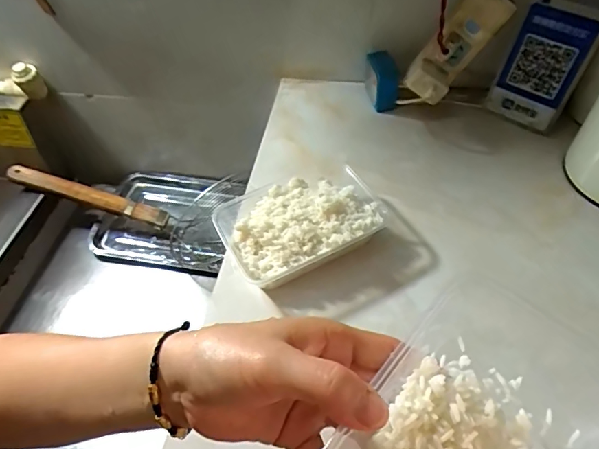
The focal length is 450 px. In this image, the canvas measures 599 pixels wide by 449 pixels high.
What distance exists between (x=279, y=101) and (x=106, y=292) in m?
0.45

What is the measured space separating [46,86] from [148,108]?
0.17 m

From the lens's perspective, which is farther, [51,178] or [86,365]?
[51,178]

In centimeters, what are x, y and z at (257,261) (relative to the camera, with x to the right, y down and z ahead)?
(-4.2, 3.7, 45.2)

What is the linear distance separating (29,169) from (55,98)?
0.434ft

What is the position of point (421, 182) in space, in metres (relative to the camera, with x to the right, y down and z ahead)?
(0.144, -0.050, 0.533)

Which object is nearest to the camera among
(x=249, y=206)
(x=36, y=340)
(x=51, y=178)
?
(x=36, y=340)

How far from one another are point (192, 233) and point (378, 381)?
0.67 meters

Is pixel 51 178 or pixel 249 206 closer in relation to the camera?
pixel 249 206

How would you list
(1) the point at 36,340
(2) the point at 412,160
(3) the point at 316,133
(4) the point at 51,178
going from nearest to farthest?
(1) the point at 36,340 < (2) the point at 412,160 < (3) the point at 316,133 < (4) the point at 51,178

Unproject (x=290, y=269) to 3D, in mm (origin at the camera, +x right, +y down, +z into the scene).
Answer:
(-9, 44, 440)

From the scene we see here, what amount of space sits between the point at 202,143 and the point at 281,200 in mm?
595

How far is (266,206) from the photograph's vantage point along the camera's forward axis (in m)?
0.48

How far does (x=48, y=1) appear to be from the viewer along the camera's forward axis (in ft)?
2.17

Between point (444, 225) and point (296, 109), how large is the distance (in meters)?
0.26

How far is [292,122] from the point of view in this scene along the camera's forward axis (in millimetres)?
631

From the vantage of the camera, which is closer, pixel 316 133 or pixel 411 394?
pixel 411 394

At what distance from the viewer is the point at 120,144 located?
92.2cm

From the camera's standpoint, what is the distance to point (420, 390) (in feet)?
0.74

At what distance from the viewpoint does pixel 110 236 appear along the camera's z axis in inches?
32.34

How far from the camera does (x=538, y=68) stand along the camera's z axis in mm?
553

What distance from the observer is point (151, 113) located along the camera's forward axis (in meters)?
0.86

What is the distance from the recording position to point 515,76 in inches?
22.50
